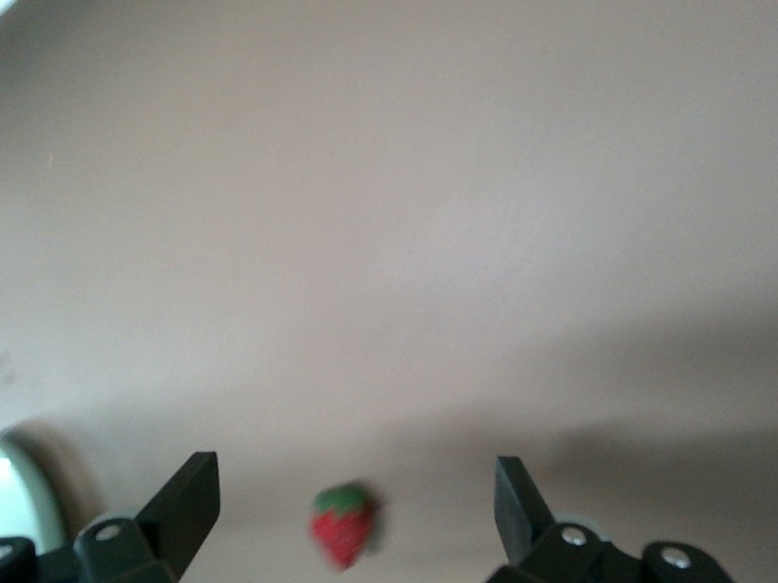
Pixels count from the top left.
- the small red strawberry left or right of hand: left
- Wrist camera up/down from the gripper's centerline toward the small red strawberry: down
